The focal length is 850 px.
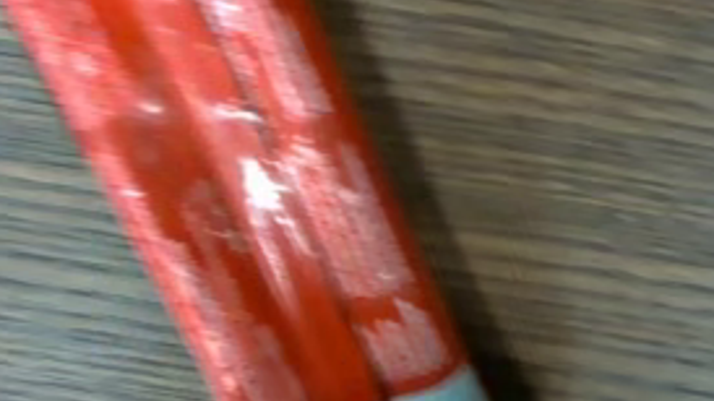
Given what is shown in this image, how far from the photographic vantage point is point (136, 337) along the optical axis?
0.108 meters

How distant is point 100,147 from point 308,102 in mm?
22

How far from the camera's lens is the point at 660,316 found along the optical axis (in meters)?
0.098

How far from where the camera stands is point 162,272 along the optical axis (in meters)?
0.093

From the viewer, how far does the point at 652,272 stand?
9.6cm

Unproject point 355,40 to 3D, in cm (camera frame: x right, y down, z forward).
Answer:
(0.0, -1.7, 9.1)

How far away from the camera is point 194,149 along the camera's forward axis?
89 millimetres

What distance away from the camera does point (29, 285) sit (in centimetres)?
10.7

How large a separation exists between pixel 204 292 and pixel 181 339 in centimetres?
1.7

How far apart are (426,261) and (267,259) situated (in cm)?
1.9

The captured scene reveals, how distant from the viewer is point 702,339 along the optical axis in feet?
0.323

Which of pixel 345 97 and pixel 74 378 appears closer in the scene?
pixel 345 97

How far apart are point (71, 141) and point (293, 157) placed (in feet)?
0.096

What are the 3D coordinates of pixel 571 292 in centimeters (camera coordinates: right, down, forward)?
(2.5, 1.1, 9.8)

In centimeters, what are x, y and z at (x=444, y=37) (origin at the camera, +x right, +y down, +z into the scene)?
(1.0, -1.8, 9.0)

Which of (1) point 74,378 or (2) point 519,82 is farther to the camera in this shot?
(1) point 74,378

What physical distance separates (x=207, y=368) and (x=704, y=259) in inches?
2.28

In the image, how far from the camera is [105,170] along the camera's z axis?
0.297 ft

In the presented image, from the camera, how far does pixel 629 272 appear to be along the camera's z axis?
0.317ft
